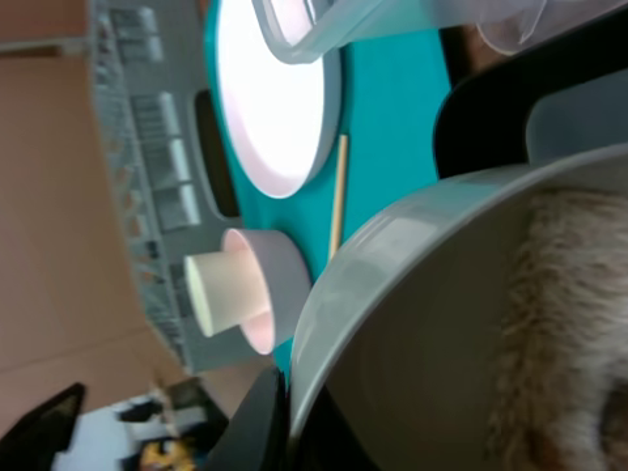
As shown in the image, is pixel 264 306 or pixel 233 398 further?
pixel 233 398

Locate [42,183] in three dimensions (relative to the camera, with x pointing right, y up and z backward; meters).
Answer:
(-0.581, 0.111, -0.870)

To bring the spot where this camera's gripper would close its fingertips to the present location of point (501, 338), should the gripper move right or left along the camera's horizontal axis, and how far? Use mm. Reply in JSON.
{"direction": "right", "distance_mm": 67}

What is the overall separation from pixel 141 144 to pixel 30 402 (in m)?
0.720

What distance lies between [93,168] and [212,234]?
1.976 feet

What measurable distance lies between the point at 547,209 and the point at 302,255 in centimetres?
26.3

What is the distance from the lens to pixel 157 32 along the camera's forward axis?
0.462 m

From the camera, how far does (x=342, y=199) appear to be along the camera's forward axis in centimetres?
29.8

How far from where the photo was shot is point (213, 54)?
17.21 inches

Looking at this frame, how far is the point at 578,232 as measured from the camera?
13.1 centimetres

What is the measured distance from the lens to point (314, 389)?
71 millimetres

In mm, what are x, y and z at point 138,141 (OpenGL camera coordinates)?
(-193, 103, -453)

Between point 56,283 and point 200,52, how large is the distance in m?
0.665

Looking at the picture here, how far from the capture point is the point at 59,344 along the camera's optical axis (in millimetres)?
890

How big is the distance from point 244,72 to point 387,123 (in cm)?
19.0

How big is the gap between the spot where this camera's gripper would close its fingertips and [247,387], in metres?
0.593

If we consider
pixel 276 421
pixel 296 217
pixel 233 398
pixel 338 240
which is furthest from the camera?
pixel 233 398

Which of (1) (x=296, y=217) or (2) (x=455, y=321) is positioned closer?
(2) (x=455, y=321)

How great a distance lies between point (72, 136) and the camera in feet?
2.967

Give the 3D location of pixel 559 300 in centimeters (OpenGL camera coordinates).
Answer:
(7.7, -2.0, -13.8)

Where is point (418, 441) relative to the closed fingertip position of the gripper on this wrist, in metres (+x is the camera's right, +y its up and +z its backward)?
(0.040, -0.034, -0.048)

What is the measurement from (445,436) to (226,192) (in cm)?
40.3

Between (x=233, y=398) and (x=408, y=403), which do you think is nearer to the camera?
(x=408, y=403)

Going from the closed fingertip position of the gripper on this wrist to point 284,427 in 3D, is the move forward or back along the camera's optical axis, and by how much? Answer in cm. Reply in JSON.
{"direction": "back", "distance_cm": 2.4}

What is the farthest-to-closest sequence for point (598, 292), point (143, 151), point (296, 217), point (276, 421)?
point (143, 151) > point (296, 217) > point (598, 292) > point (276, 421)

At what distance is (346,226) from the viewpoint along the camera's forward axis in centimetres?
30.6

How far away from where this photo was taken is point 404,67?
0.225 metres
